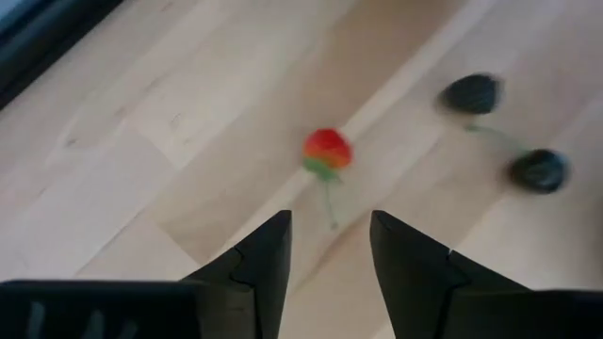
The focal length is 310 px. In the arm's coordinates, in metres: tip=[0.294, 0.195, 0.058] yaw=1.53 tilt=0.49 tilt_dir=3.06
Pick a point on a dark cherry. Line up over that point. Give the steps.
Dark cherry: pixel (539, 170)
Going straight down, the gripper lands at: (319, 222)
Error right in the image: about 0.114 m
Error up in the image: about 0.027 m
Image right, in the arm's axes = (cos(yaw), sin(yaw)) = (cos(1.53), sin(1.53)) = (0.041, 0.999)
Image up, in the arm's axes = (-sin(yaw), cos(yaw)) = (-0.999, 0.041)
Move = error right * image right + error up * image up = 0.114 * (0.041, 0.999) + 0.027 * (-0.999, 0.041) = (-0.022, 0.115) m
Target = tip + move = (0.294, 0.195) + (-0.022, 0.115) = (0.272, 0.310) m
Distance to move = sqrt((-0.022)^2 + 0.115^2) = 0.117 m
Lined up before the move (within 0.02 m)? 0.117 >= 0.02, so no
